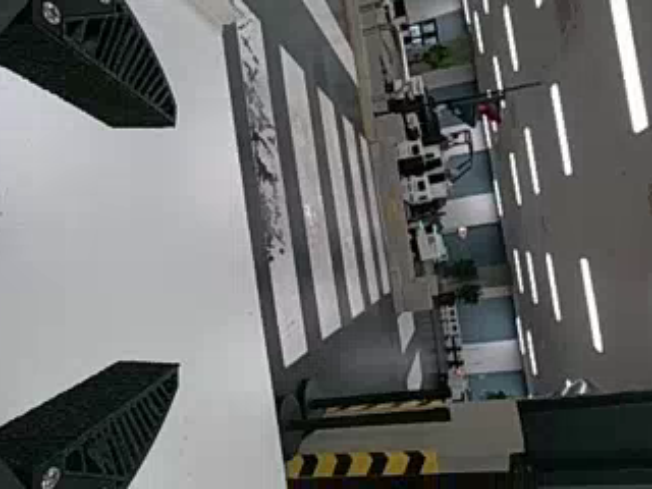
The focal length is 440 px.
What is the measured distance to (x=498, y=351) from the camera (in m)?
14.704

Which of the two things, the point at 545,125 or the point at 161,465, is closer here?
the point at 161,465

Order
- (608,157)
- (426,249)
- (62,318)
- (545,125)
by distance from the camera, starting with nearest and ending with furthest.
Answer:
(62,318)
(608,157)
(545,125)
(426,249)

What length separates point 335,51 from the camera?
534.2 cm

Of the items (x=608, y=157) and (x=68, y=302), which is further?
(x=608, y=157)

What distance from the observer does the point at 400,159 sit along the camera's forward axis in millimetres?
9260

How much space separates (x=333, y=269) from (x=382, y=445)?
167.8cm

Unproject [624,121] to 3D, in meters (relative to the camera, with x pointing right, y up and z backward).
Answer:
(2.763, 1.144, -3.965)

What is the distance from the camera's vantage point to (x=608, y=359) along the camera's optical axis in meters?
5.485

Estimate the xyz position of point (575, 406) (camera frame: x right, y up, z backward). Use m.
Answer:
(0.819, -0.532, -1.416)

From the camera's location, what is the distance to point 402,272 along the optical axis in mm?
7037

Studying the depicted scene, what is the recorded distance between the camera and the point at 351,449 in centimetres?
238.7

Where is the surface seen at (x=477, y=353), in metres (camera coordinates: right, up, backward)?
(5.194, -3.725, -14.942)

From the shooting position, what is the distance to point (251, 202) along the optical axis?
248.8 centimetres

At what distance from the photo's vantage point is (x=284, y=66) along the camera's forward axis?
11.088 ft

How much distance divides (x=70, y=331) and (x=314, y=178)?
3.408 m

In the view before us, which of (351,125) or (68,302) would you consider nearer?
(68,302)

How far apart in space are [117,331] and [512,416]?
8.563ft

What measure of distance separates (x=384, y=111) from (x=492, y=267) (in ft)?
31.559

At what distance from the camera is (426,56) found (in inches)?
580.50

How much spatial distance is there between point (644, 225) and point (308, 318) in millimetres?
3165

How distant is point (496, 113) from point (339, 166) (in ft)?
10.352

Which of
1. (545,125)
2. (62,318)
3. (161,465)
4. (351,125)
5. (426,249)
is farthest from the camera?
(426,249)
